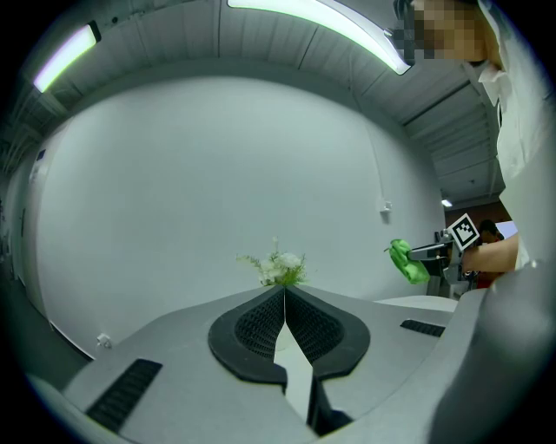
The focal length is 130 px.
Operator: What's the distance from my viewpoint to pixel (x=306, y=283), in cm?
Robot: approx. 55.6 cm
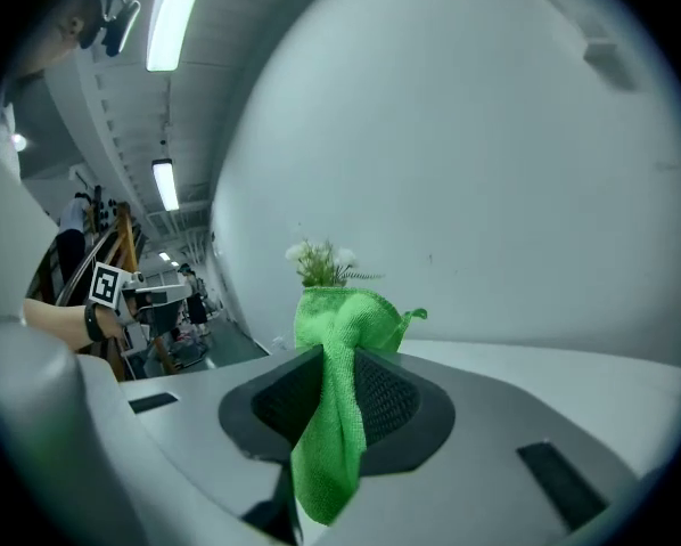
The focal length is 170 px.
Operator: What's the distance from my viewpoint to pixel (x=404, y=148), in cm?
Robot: approx. 32.2 cm
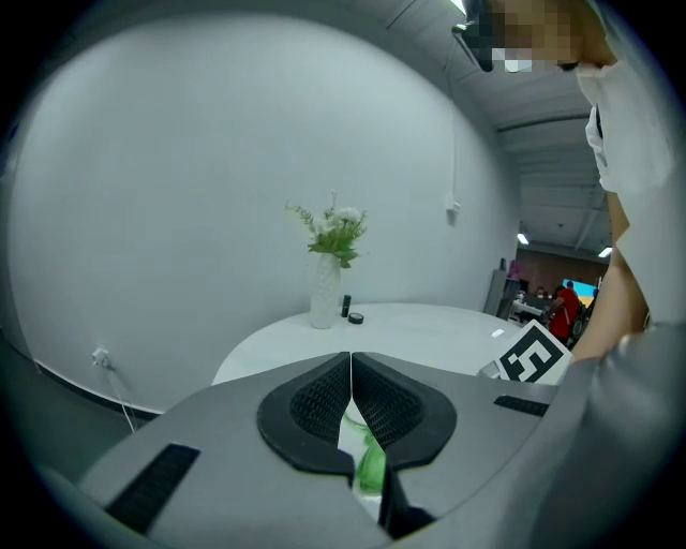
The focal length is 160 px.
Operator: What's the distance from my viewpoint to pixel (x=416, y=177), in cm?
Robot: approx. 69.0 cm
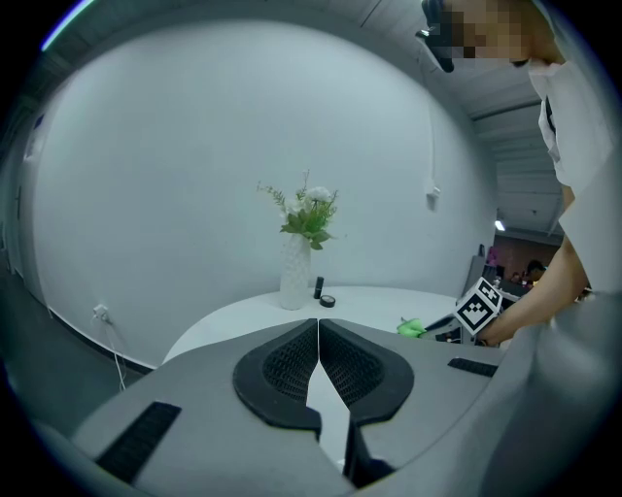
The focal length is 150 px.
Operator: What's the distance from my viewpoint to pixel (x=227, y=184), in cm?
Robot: approx. 43.7 cm
